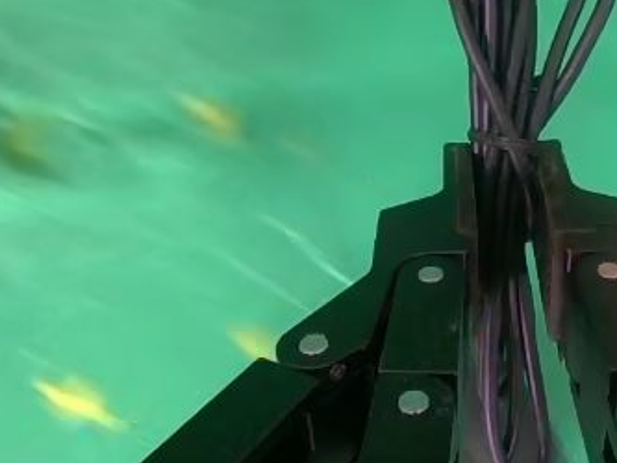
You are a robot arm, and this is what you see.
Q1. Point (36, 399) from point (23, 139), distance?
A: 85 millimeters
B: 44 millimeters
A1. A: 85 millimeters

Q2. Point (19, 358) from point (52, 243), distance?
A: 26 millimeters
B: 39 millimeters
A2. B: 39 millimeters

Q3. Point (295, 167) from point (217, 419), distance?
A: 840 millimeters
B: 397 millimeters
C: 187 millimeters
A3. C: 187 millimeters

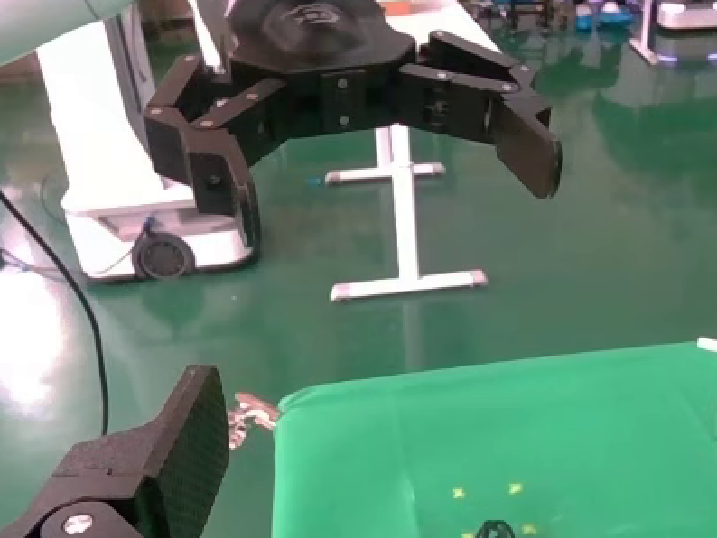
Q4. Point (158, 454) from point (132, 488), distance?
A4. 9 millimeters

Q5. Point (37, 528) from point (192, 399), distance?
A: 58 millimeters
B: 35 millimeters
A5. B: 35 millimeters

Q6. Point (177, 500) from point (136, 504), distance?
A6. 12 millimeters

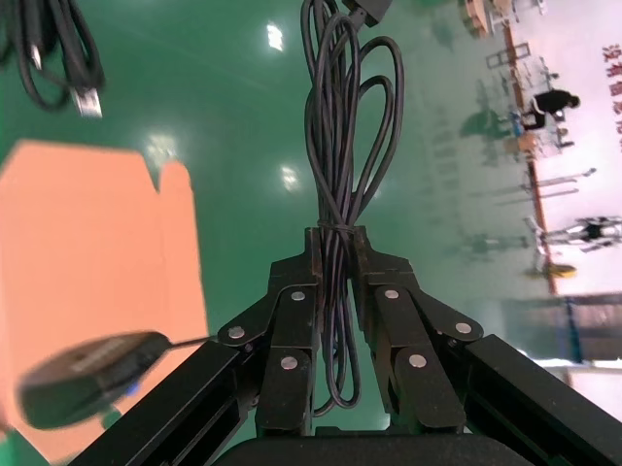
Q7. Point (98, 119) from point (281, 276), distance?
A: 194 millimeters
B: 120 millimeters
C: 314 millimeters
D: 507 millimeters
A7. D: 507 millimeters

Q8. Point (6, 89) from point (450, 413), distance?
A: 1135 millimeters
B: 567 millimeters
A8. B: 567 millimeters

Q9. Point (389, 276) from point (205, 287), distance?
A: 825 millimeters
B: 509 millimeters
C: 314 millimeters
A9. B: 509 millimeters

